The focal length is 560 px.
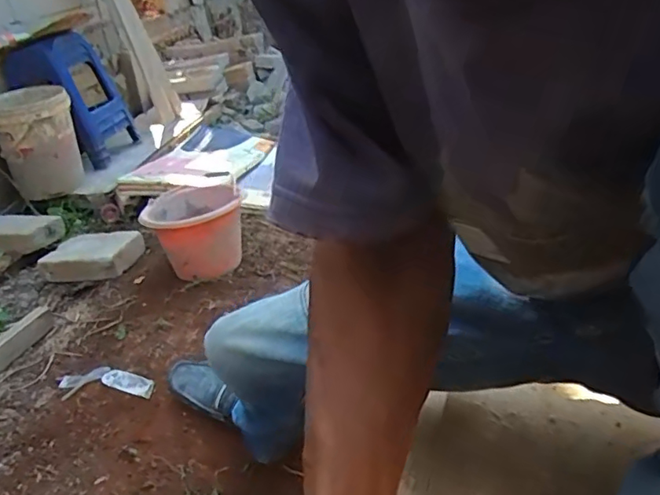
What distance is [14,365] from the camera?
45.12 inches

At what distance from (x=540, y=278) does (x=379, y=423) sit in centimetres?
10.8

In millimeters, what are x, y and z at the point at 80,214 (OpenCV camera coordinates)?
(-956, -127, 2019)

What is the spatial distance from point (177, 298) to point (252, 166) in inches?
47.52

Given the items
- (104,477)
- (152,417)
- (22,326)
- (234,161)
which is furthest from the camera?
(234,161)

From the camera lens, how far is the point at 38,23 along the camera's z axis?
7.868ft

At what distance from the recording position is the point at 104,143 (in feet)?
7.684

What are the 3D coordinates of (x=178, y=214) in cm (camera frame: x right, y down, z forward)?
(-44.2, -9.7, 157.6)

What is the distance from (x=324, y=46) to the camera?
0.842 feet

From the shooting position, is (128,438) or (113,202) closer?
(128,438)

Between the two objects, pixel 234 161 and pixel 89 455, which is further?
pixel 234 161

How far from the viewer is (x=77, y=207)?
2.046 meters

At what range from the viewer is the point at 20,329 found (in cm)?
124.2

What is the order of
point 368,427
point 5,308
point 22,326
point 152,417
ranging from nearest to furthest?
point 368,427
point 152,417
point 22,326
point 5,308

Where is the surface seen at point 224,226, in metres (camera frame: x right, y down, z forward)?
(-0.278, -0.054, 1.424)

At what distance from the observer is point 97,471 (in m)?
0.889

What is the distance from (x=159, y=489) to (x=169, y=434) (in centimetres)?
10.7

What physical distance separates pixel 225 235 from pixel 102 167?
118.5cm

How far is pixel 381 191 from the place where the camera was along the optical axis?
0.270 metres

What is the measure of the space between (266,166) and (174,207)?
923 millimetres

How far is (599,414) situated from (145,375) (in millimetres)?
781

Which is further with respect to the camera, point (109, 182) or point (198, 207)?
point (109, 182)

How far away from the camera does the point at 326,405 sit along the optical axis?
28.4 cm
